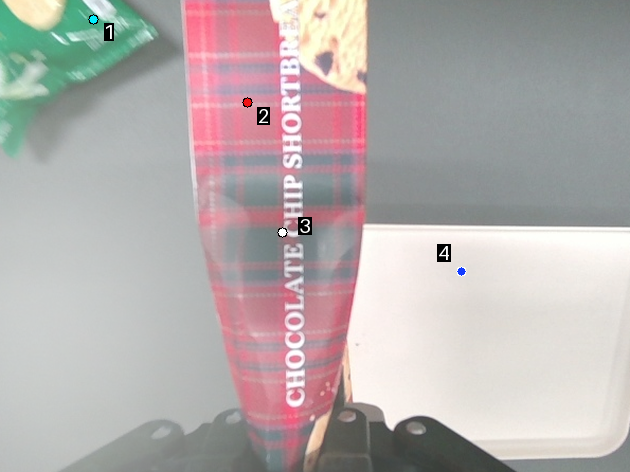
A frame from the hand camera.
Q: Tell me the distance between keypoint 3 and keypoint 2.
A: Best guess: 3 centimeters.
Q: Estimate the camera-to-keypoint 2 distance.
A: Its depth is about 9 centimeters.
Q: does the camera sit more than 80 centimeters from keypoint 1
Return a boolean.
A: false
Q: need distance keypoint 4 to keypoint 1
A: Somewhere around 40 centimeters.
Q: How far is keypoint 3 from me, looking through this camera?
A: About 10 centimeters.
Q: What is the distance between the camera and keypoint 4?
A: Approximately 43 centimeters.
